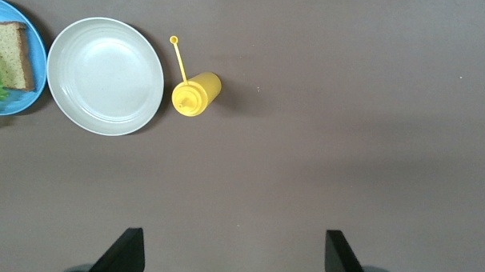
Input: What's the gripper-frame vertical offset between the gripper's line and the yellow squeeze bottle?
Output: up: 69 millimetres
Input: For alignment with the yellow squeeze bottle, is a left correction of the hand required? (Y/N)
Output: Y
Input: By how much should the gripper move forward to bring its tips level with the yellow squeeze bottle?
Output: 241 millimetres
